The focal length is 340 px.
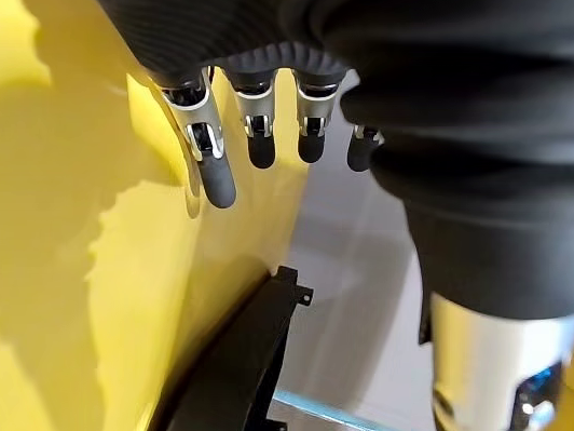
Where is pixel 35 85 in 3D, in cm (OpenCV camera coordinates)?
(-6.1, -3.1, 8.2)

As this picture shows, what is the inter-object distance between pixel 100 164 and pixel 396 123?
95 millimetres

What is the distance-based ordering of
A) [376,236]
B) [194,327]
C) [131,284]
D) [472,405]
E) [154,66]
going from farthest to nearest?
1. [376,236]
2. [194,327]
3. [131,284]
4. [154,66]
5. [472,405]

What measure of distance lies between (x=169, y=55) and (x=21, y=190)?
52 millimetres

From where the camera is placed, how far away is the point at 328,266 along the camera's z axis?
0.71 meters

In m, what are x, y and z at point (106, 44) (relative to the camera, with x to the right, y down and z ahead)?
(-0.051, -0.048, 0.098)

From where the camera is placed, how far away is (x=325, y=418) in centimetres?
72.6

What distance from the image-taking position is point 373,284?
69.8 centimetres

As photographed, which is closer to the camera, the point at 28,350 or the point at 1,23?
the point at 1,23

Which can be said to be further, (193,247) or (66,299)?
(193,247)

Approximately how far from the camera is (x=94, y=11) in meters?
0.09

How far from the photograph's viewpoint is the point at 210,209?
0.639ft

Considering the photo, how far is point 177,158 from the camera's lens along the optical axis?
151 mm

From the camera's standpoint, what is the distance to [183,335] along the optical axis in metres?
0.21

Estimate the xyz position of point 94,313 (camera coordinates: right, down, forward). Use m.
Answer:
(-0.074, 0.038, 0.128)

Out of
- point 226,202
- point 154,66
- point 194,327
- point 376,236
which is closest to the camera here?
point 154,66

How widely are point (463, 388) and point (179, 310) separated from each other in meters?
0.16

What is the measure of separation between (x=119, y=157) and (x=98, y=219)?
0.02m

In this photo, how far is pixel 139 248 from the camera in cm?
14.2

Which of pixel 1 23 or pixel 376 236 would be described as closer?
pixel 1 23

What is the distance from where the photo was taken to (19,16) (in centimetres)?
7.4

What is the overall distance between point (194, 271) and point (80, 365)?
7.9 cm

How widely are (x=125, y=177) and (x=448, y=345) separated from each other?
0.372 feet
